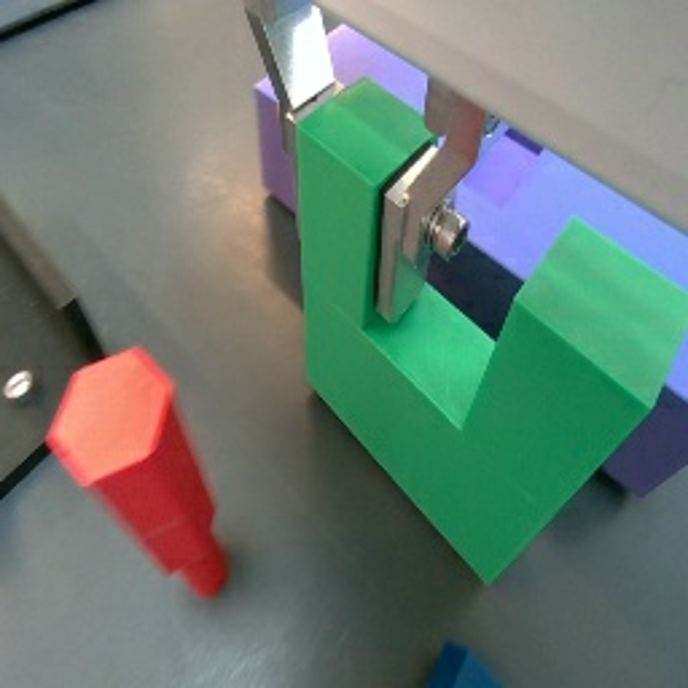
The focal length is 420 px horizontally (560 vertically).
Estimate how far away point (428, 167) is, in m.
0.11
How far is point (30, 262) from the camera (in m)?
0.16
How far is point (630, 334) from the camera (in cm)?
9.1
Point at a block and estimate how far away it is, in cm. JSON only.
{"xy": [116, 428], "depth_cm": 8.0}
